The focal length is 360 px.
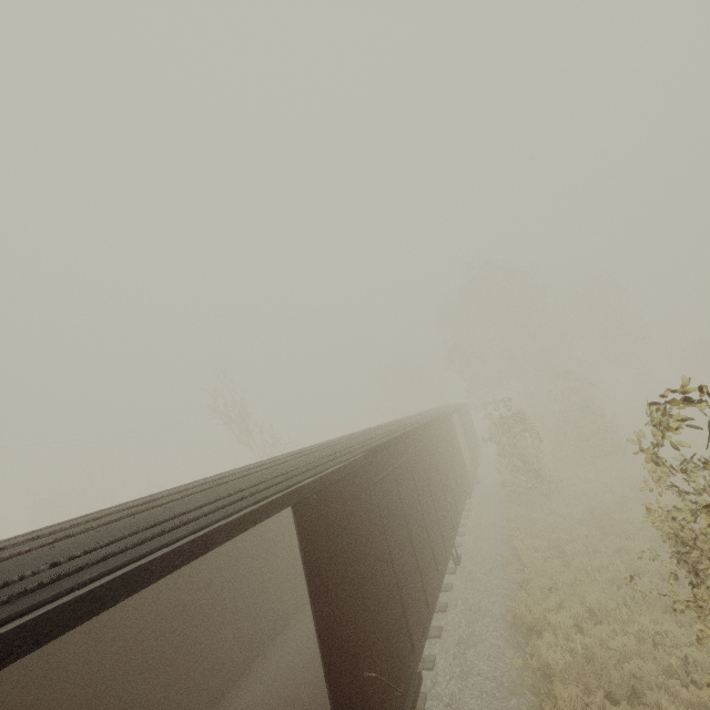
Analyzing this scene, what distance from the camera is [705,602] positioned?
420cm

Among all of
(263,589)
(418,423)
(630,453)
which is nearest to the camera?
(263,589)

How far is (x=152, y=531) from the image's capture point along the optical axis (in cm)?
292

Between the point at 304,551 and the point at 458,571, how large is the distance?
374 inches

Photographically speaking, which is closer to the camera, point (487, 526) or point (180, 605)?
point (180, 605)

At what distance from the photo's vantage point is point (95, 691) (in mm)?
4711

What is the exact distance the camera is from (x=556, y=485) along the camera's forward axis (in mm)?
17469

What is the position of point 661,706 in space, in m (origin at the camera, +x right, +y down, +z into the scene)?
(5.20, 5.96, 6.02)

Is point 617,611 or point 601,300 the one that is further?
point 601,300

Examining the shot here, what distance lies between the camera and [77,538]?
9.45ft

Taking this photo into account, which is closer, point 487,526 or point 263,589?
point 263,589

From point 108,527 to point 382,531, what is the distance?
4417 millimetres

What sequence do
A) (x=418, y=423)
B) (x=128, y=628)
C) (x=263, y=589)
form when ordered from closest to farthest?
(x=128, y=628) → (x=263, y=589) → (x=418, y=423)

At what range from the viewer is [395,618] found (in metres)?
5.70

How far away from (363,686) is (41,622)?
4.12m

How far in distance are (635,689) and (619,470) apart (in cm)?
1416

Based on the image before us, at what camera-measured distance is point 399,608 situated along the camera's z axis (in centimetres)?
602

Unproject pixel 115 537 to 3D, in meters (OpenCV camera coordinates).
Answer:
(-1.86, 1.42, 2.77)

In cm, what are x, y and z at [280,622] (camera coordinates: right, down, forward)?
(-168, 601, 796)

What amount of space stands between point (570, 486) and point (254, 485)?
18.9 m
